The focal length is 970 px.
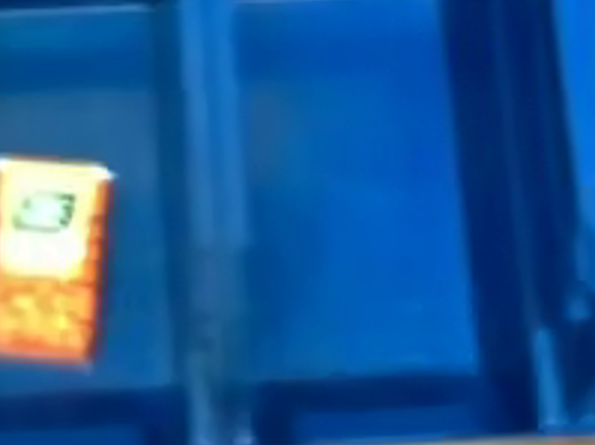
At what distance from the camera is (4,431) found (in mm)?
280

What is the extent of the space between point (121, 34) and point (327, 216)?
94 millimetres

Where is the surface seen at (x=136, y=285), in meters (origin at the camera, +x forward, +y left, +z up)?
(0.319, 0.054, -0.021)

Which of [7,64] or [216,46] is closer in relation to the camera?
[216,46]

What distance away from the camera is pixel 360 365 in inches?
12.79

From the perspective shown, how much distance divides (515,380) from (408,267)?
0.175 ft

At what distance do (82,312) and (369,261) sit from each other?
0.10 m

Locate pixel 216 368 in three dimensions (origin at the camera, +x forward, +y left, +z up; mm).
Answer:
(242, 20, -37)

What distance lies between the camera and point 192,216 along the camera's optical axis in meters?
0.25

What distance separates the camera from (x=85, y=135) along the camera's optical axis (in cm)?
32.8

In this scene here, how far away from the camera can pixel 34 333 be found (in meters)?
0.29

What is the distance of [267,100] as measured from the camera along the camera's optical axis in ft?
1.12

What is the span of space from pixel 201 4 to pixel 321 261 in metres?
0.11

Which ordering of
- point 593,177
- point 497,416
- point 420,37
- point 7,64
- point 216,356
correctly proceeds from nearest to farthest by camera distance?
point 216,356, point 593,177, point 497,416, point 7,64, point 420,37

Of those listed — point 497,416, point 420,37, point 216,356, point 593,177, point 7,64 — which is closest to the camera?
point 216,356

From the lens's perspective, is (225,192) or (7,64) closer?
(225,192)

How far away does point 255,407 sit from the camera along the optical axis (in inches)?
12.38

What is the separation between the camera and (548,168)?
28.8cm

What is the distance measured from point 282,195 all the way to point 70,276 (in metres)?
0.08

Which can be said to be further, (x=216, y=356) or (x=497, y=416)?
(x=497, y=416)

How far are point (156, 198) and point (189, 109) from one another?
0.262ft

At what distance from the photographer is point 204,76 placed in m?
0.25

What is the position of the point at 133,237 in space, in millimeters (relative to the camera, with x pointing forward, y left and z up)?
(323, 55, -5)
